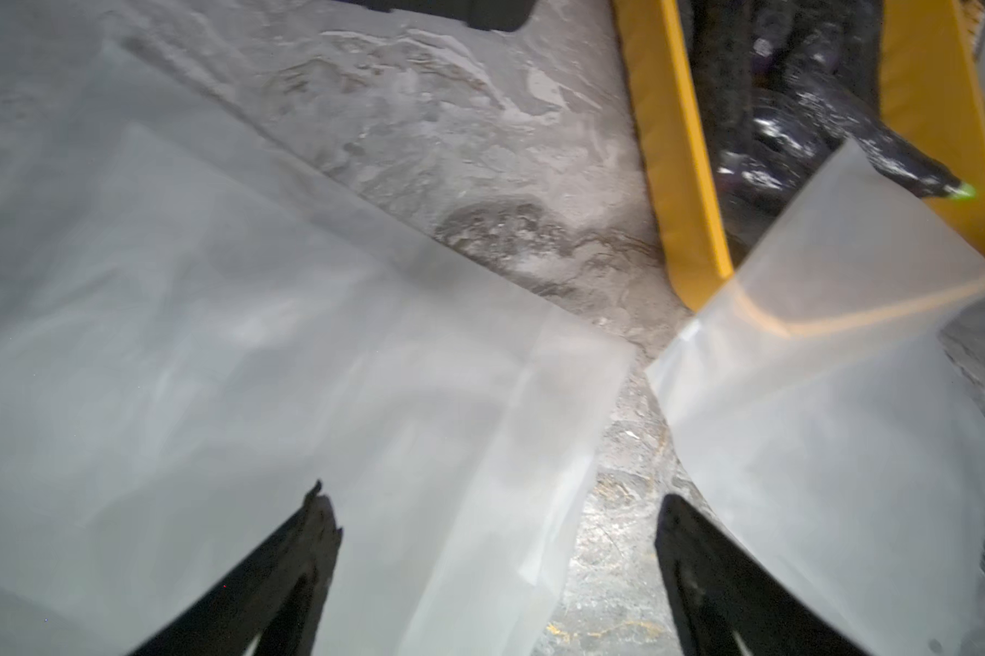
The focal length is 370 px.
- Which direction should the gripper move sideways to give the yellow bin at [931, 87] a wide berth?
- left
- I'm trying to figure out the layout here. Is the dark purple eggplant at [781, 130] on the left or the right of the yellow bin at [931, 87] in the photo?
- left
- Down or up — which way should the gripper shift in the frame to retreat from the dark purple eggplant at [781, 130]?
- down
